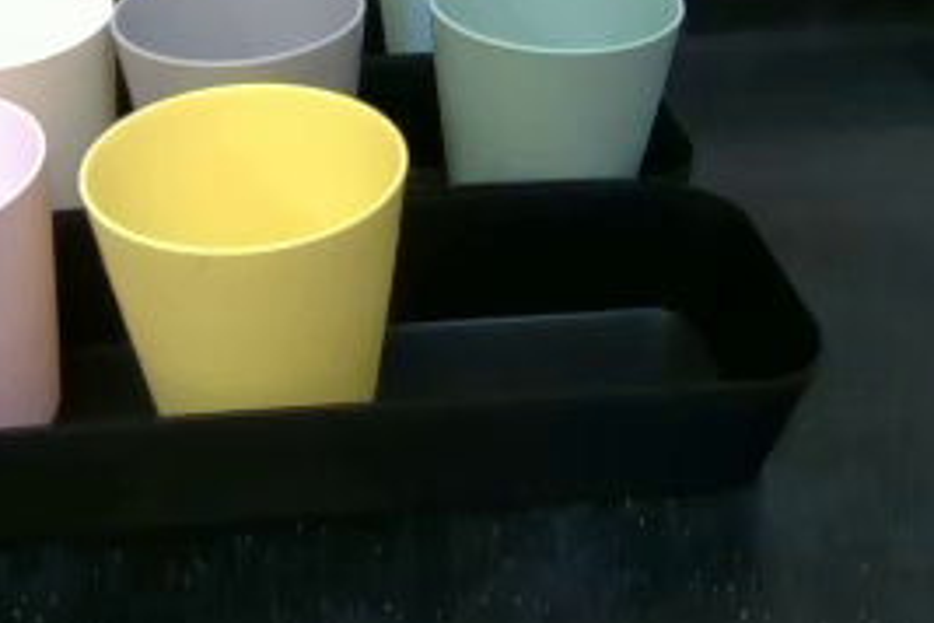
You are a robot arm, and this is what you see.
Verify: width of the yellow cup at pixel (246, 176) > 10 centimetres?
No.
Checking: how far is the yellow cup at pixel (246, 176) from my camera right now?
30.5 centimetres.
